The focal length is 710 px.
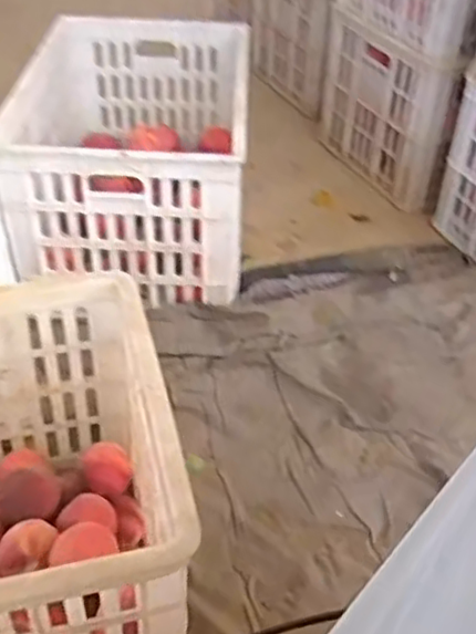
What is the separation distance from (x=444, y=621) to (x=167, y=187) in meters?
0.848

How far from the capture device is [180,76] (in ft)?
4.396

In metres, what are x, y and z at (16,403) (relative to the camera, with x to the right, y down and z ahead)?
(-0.257, 0.100, 0.835)

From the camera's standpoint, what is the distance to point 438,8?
3.742 feet

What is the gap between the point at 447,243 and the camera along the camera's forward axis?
1306 mm

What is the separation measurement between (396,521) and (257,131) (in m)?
0.956

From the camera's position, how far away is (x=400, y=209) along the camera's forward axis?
138.2 cm

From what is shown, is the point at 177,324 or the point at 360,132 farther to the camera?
the point at 360,132

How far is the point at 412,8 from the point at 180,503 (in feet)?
3.238

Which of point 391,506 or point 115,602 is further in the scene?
point 391,506

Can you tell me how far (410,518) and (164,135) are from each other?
81.2cm

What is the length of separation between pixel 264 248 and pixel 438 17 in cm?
48.8

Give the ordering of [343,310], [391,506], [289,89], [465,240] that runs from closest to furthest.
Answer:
[391,506], [343,310], [465,240], [289,89]

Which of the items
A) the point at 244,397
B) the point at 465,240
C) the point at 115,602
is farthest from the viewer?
the point at 465,240

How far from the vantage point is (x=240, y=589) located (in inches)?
31.68

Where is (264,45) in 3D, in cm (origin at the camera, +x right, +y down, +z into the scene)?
(6.5, -67.2, 173.2)

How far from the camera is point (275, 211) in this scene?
1.382 metres

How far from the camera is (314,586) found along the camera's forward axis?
0.811 m

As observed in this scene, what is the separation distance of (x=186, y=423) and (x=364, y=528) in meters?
0.274

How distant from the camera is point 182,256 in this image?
1.062m

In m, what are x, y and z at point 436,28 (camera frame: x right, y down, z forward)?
(0.331, -0.481, 1.155)

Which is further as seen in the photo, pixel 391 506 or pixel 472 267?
pixel 472 267

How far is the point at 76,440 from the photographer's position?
0.887 m
